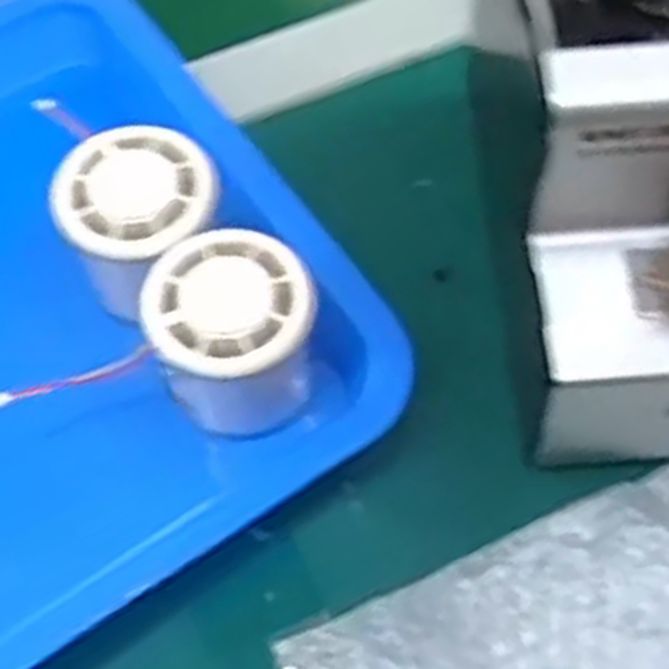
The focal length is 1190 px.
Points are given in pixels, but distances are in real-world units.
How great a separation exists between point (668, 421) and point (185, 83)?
0.240 meters

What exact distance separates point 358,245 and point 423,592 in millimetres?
150

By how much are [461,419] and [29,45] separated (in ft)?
0.795

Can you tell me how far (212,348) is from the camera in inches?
16.01

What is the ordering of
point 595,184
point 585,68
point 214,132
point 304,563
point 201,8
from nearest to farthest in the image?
point 585,68, point 595,184, point 304,563, point 214,132, point 201,8

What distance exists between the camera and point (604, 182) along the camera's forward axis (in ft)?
1.241

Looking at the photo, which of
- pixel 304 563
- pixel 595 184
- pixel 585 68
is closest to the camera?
pixel 585 68

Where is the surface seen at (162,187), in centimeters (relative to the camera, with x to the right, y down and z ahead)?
(-6.3, -5.4, 43.6)

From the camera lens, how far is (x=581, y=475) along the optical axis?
43.6 centimetres

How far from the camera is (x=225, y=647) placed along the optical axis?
1.371 ft

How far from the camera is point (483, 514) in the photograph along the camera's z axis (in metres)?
0.435

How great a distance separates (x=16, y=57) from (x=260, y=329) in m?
0.187

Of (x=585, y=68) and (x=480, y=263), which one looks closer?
(x=585, y=68)

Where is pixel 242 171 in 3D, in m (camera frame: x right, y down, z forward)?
(-0.036, -0.065, 0.472)

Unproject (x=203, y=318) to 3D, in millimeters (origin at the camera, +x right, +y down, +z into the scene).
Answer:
(-45, -6, 410)

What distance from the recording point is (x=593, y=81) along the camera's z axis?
341mm

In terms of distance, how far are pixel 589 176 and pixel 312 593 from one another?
17.6 centimetres

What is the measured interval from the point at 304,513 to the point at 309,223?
11.0cm

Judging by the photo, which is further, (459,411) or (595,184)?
(459,411)

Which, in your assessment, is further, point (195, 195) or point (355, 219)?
point (355, 219)

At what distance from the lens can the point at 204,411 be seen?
17.62 inches

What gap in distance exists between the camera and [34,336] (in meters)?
0.489

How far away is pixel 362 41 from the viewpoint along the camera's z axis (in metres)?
0.538
